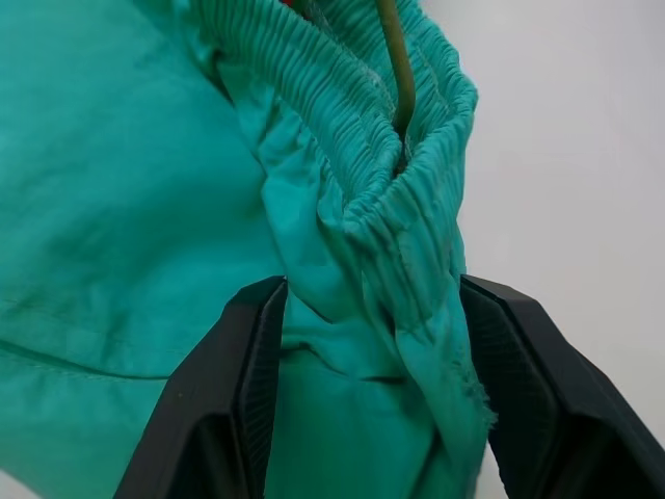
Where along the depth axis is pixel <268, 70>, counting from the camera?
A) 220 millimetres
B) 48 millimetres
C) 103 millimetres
C)
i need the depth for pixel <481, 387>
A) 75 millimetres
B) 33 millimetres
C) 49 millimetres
A)
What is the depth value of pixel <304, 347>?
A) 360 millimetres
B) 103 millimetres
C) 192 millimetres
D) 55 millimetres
B)
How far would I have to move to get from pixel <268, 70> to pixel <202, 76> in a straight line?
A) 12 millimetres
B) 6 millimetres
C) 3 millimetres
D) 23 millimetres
D)
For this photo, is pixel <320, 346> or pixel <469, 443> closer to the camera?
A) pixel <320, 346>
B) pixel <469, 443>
B)
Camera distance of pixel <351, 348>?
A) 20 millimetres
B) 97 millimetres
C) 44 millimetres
B)
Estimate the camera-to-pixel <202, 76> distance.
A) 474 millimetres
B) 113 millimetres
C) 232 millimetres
B)
